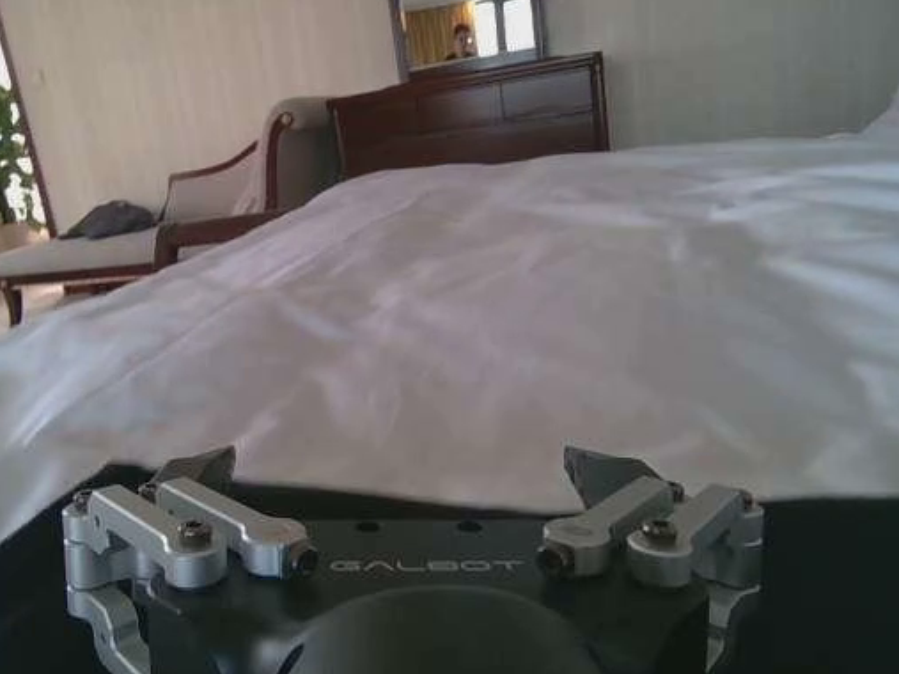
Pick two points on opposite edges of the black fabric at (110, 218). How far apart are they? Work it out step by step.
True size ≈ 44.0 cm
Edge pixels: (71, 227), (149, 211)
Apparent size = √((149 − 71)² + (227 − 211)²) = 80 px
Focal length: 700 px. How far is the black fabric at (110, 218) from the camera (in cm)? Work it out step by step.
Distance = focal length × true size ÷ apparent size = 700 × 44.0 ÷ 80 = 385.0 cm
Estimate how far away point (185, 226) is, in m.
1.75
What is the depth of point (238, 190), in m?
3.67
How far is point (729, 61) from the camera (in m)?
2.95
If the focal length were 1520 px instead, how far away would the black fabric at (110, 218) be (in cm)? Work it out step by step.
Distance = focal length × true size ÷ apparent size = 1520 × 44.0 ÷ 80 = 836.0 cm
